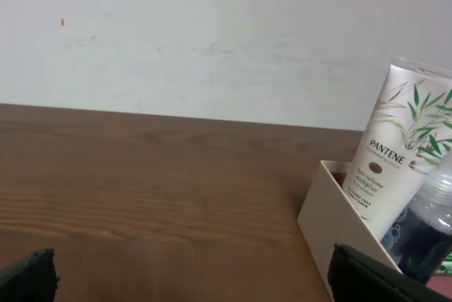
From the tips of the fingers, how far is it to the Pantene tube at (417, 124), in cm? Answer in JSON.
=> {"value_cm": 22.3}
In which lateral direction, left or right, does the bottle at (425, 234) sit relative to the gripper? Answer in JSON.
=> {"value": "right"}
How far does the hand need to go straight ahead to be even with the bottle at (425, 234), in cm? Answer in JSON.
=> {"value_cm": 12.1}
